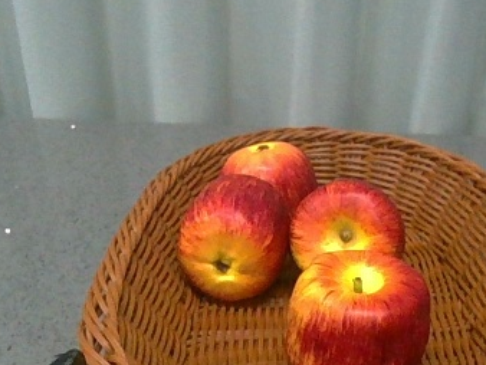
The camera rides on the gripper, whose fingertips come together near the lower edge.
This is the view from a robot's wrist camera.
- the apples seen at (x=358, y=324) lateral position vs fingertips (inches): right: 1.2
- viewer distance to the apples seen at (x=358, y=324) (inches): 9.6
